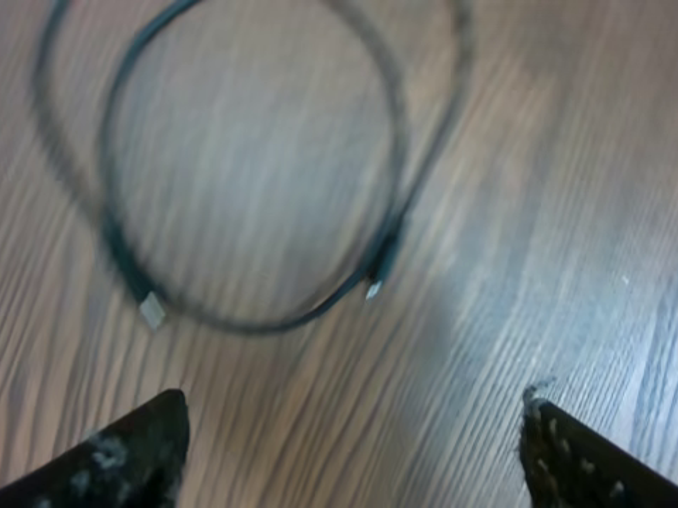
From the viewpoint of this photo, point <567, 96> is 22.1 centimeters away.
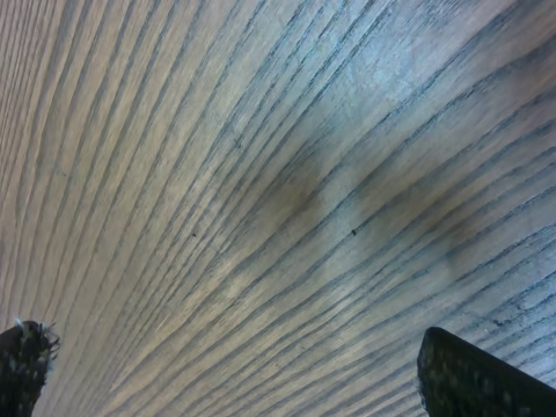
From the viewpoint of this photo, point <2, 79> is 18.0 centimeters away.
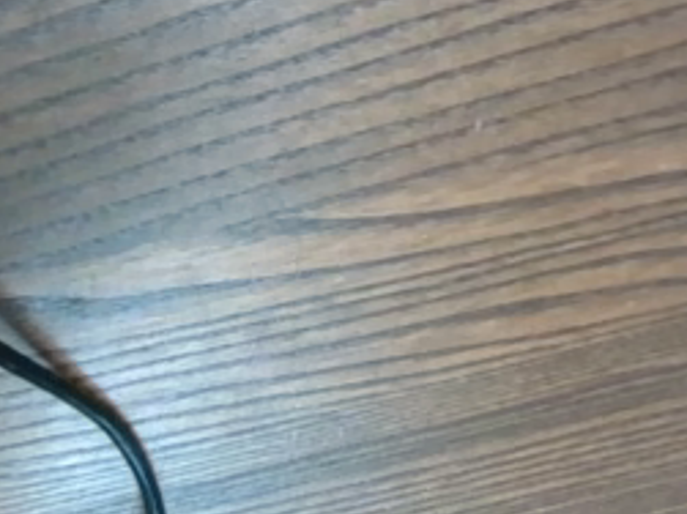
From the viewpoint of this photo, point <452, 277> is 23.4 centimeters away.
